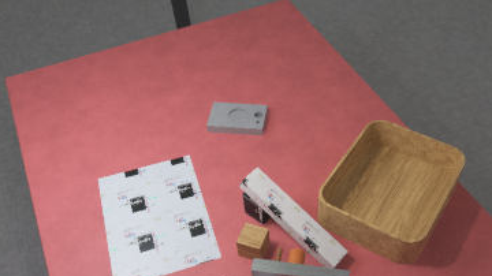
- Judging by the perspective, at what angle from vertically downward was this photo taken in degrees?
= 45
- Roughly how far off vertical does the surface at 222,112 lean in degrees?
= 89
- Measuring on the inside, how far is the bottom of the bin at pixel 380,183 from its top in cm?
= 7
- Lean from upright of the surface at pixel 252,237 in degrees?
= 90
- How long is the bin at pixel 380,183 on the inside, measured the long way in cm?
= 27
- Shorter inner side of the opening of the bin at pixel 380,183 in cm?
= 21
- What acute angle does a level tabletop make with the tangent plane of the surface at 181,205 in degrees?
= 0
